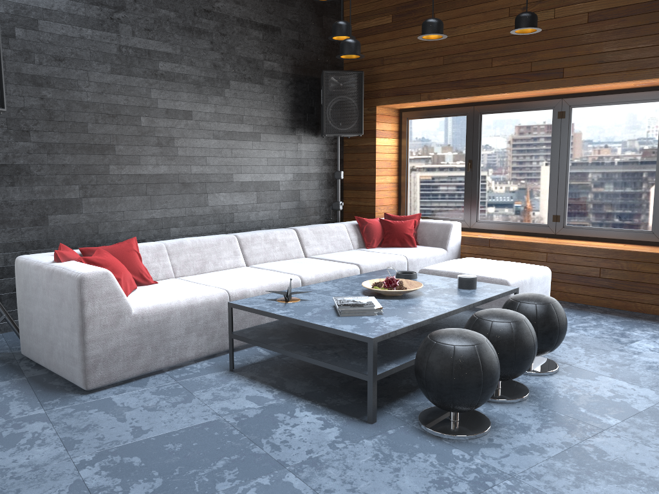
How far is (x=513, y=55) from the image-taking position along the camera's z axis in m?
5.44

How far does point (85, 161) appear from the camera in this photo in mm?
4678

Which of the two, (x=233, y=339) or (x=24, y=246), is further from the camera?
(x=24, y=246)

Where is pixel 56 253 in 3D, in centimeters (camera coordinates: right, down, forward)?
(-160, 4, 334)

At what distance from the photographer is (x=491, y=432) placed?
2.68m

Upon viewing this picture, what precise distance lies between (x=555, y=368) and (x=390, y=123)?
4.05 metres

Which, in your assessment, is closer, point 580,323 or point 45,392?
point 45,392

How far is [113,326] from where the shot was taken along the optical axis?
3.20 m

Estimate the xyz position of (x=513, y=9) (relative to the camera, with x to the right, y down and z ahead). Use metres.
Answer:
(1.74, -2.23, 5.40)

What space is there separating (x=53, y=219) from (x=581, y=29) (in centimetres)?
474

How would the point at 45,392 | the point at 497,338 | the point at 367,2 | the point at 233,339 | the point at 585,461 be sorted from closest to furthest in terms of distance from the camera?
the point at 585,461, the point at 497,338, the point at 45,392, the point at 233,339, the point at 367,2

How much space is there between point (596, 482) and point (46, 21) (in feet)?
15.3

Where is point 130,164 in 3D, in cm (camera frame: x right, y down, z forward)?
(-173, -71, 496)

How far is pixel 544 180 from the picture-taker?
584 cm

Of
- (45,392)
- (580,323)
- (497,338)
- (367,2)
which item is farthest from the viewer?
(367,2)

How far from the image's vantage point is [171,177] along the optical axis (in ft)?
17.3

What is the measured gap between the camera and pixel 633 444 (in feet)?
8.39

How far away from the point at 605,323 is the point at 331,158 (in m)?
3.57

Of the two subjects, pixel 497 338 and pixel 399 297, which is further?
pixel 399 297

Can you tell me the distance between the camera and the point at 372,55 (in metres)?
6.56

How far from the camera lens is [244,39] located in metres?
5.74

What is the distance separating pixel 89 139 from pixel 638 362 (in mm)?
4385

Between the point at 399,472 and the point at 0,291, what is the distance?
3434mm
